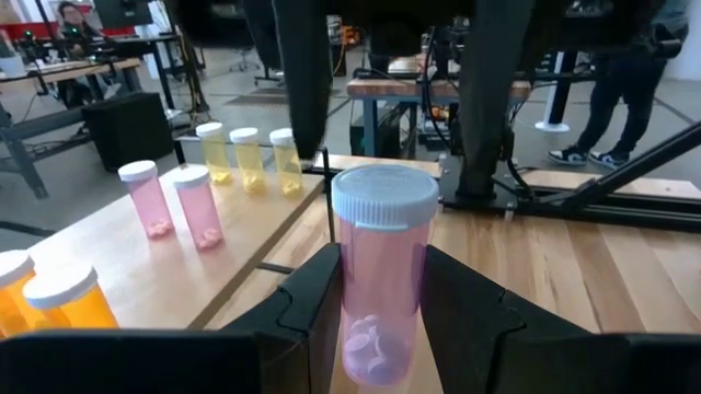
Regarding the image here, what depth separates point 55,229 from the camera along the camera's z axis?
85.86 inches

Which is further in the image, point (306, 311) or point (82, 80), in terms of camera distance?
point (82, 80)

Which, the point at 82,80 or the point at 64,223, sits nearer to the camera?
the point at 64,223

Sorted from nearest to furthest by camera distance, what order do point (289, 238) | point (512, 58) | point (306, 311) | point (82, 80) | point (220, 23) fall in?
point (306, 311)
point (512, 58)
point (220, 23)
point (289, 238)
point (82, 80)

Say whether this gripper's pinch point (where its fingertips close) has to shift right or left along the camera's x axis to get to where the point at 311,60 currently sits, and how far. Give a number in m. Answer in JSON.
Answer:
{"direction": "left", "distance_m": 0.022}

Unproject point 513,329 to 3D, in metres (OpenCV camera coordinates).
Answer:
(0.027, 0.022, 0.060)

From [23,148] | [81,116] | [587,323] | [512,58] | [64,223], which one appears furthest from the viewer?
[81,116]

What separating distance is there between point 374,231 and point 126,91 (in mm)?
4034

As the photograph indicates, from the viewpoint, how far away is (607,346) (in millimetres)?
39

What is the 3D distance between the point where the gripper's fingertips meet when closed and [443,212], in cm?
49.1

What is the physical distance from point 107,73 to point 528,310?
396.3 centimetres

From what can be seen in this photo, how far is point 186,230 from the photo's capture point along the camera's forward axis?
0.31 metres

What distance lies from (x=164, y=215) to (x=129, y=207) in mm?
84

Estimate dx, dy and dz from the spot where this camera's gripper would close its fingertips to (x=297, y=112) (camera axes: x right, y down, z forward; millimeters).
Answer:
(-28, -47, 2)

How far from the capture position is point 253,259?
26.9 centimetres

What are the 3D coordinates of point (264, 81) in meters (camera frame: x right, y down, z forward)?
(-1.273, -1.705, 5.094)

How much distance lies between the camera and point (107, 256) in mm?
279

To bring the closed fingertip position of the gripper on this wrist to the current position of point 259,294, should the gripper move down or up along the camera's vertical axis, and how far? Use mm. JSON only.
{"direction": "down", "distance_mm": 99}

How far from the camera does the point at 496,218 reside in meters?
0.56

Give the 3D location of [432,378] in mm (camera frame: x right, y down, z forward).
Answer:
(74, 166, 329)

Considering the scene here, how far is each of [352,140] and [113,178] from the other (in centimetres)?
202.2

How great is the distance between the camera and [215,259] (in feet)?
0.87

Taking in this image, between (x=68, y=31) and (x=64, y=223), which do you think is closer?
(x=64, y=223)

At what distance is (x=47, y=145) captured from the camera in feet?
9.55

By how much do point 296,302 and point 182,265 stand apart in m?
0.23

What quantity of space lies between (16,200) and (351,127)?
100.39 inches

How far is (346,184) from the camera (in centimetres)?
9.7
